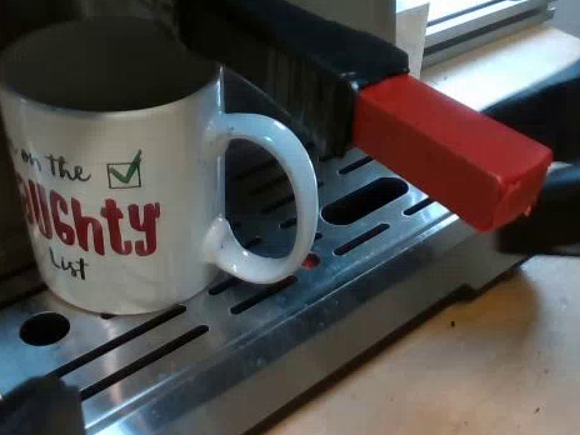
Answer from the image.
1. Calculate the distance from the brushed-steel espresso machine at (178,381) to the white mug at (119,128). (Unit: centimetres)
approximately 9.8 centimeters
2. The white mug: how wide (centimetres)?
approximately 10.3 centimeters
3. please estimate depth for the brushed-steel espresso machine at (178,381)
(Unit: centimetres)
approximately 29.0 centimeters
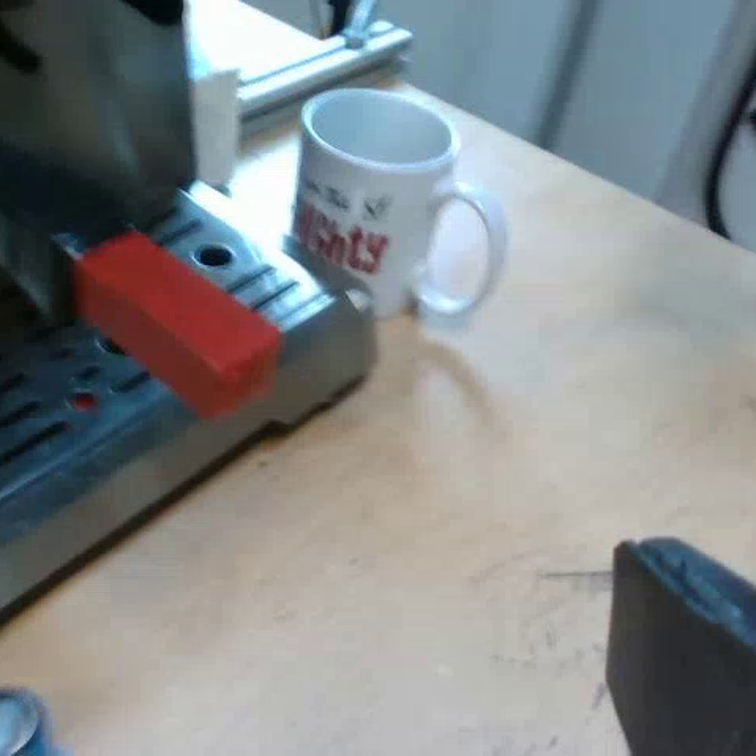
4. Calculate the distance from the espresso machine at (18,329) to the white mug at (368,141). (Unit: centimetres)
approximately 23.5 centimeters
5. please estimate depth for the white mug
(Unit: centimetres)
approximately 53.2 centimeters
